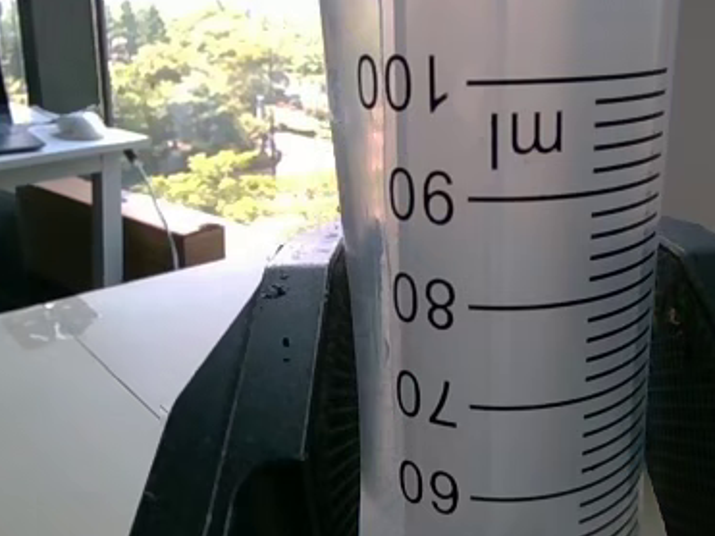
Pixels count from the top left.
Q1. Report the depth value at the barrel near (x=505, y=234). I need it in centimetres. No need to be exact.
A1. 6 cm

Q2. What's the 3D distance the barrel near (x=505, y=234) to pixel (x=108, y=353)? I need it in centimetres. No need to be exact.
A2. 51 cm

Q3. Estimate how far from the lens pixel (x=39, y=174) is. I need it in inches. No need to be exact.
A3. 38 in

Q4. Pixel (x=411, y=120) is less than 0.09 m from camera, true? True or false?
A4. true

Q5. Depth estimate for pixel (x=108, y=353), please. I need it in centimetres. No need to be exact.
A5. 54 cm

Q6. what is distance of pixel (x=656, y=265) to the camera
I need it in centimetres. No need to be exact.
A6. 8 cm

